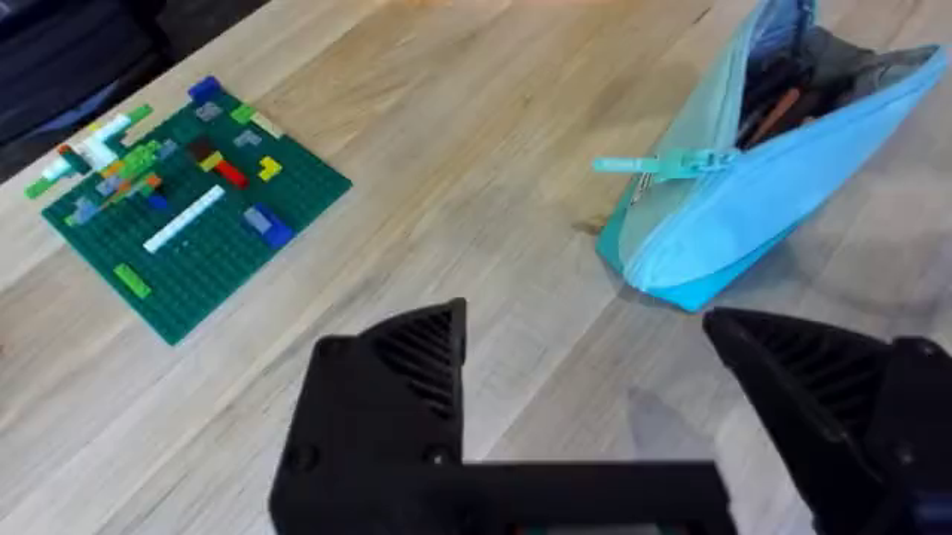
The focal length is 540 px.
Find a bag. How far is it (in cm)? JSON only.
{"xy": [759, 186], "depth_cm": 28.6}
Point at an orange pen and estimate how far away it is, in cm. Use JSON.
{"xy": [774, 112], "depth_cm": 35.9}
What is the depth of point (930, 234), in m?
0.35
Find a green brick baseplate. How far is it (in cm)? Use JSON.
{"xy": [186, 201], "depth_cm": 39.0}
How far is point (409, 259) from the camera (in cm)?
36.6
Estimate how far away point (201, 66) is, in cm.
46.1
